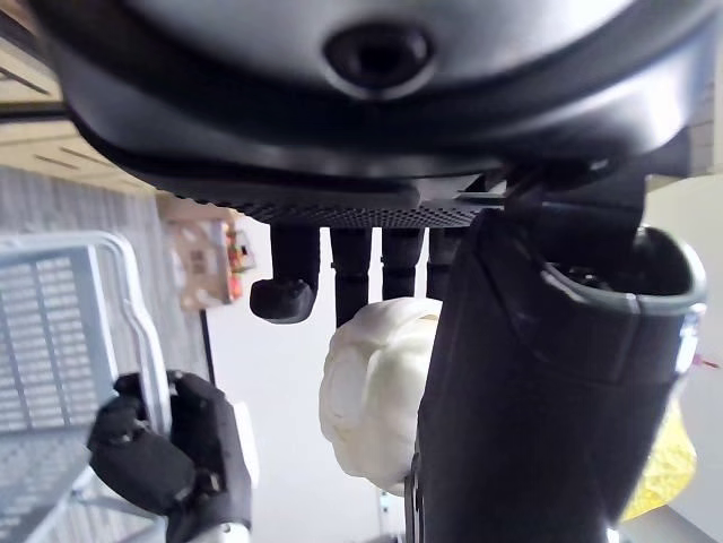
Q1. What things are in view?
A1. Black robot hands, a pale round vegetable-like object, a metal cart, a cardboard box, something yellow

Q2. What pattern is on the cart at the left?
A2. A grid of small openings

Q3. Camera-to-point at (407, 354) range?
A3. 9.9 cm

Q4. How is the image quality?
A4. The photo is brightly lit but somewhat blurry, with a washed-out background.

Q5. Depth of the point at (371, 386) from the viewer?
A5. 10.0 cm

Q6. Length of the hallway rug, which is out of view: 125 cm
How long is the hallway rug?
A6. The hallway rug is 125 cm long.

